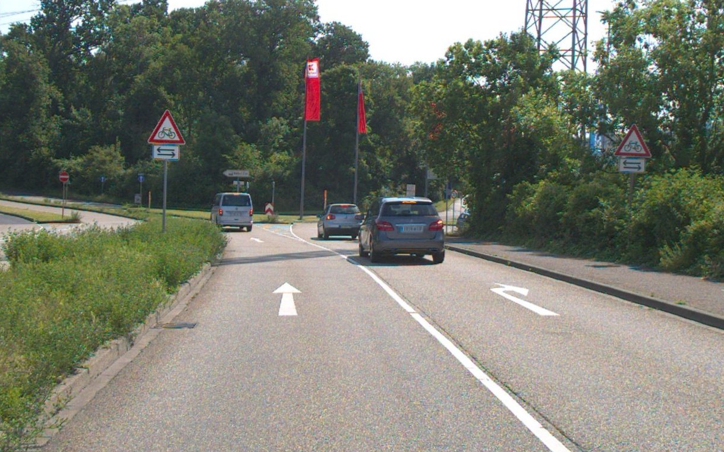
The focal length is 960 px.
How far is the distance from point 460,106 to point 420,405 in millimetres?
32703

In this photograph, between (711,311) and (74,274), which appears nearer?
(74,274)

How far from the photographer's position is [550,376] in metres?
8.85

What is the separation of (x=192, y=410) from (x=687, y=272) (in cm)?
1380

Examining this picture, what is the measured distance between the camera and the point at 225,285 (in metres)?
18.4

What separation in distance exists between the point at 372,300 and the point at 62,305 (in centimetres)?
659

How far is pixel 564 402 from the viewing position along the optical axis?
7.74m

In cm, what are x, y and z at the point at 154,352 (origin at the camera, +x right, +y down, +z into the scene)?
(-224, 130, 1028)

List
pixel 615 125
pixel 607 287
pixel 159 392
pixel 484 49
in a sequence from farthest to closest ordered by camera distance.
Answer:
1. pixel 484 49
2. pixel 615 125
3. pixel 607 287
4. pixel 159 392

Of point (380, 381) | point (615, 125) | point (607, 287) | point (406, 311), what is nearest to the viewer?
point (380, 381)

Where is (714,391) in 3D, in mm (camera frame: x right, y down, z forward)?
(2958, 1318, 8264)

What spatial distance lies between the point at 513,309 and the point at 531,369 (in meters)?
5.03

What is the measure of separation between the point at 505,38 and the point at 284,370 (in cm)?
3420

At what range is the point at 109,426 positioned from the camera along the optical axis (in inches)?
269

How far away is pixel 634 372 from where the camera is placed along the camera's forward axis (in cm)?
915

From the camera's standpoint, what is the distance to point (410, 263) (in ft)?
83.0

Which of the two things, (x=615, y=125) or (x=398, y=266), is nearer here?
(x=398, y=266)

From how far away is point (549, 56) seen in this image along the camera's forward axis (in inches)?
1633

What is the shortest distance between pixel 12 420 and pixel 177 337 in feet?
16.6

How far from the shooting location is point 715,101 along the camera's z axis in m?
28.1

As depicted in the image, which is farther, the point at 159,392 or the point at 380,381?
the point at 380,381

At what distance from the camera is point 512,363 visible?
950 centimetres

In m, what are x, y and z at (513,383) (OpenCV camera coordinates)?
(1.33, 1.32, 8.59)
